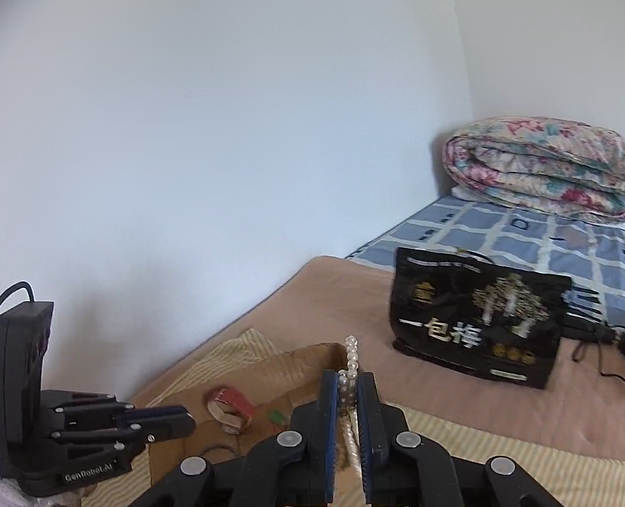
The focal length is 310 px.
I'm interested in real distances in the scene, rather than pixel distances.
[INFO] straight-line distance pixel (370, 447) to pixel (361, 343): 15 inches.
[INFO] straight-line distance pixel (144, 406) to pixel (418, 231): 31 inches.
[INFO] straight-line distance pixel (400, 403) to pixel (273, 293): 15 inches.
[INFO] camera range to pixel (418, 231): 33 inches.
[INFO] pixel (361, 343) range from camera: 17 inches.
[INFO] pixel (117, 395) camera distance: 17 inches.
[INFO] depth at pixel (144, 406): 16 inches.
